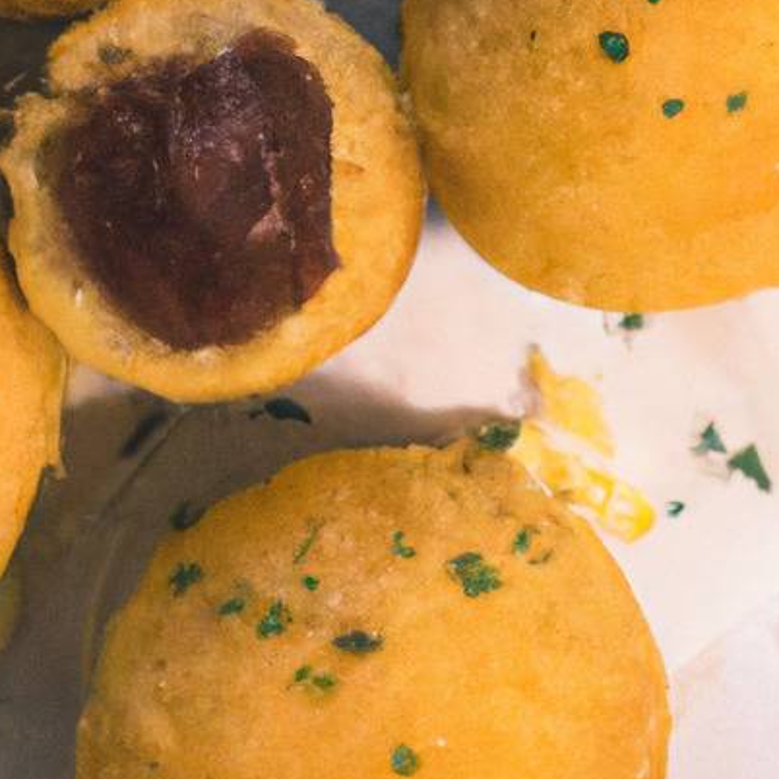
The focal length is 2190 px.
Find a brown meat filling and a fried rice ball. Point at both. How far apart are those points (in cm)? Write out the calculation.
Brown meat filling: pixel (202, 192), depth ≈ 16.3 cm
Fried rice ball: pixel (371, 741), depth ≈ 17.0 cm
Offset in the image plane ≈ 4.4 cm
Depth offset = 17.0 - 16.3 = 0.7 cm
Straight-line distance = √(offset in the image plane² + depth offset²) = √(4.4² + 0.7²) = 4.5 cm
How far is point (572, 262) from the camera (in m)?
0.179
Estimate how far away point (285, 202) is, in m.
0.166
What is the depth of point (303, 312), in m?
0.173
